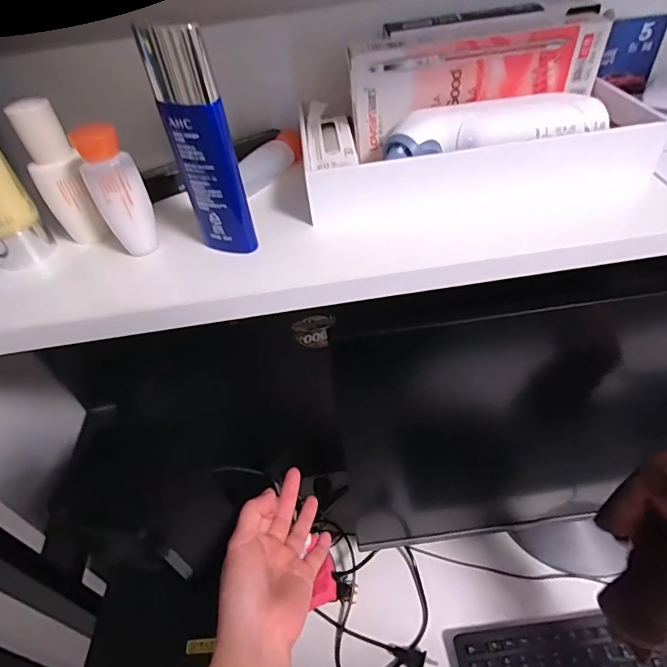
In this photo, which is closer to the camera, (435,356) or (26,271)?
(26,271)

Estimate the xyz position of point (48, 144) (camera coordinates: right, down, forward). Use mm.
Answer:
(-151, -100, 245)

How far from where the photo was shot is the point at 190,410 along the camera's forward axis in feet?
1.944

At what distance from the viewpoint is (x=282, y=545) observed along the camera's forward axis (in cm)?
39.9

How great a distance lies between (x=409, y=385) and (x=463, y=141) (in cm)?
47.0

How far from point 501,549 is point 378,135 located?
1.838 ft

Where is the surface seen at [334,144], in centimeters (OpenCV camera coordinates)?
(0.1, -11.6, 28.2)

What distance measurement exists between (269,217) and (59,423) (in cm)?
39.5

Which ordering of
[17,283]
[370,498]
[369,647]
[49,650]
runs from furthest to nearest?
[49,650]
[370,498]
[369,647]
[17,283]

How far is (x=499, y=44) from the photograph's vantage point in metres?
0.269

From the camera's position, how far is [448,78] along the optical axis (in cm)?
28.3

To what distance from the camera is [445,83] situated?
0.286 m

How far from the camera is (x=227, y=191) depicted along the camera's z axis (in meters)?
0.235

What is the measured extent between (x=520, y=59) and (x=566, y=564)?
1.918 ft

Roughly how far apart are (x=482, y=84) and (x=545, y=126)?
1.91 inches

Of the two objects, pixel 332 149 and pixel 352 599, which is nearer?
pixel 332 149

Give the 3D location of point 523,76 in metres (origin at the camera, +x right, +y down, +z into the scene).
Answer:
(0.118, -0.159, 0.285)

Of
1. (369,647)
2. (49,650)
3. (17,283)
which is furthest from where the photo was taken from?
(49,650)

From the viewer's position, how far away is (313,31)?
0.329 m

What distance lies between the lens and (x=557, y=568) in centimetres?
59.1

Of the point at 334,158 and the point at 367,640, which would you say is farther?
the point at 367,640

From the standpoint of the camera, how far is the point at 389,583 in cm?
59.9

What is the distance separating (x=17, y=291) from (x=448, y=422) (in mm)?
586
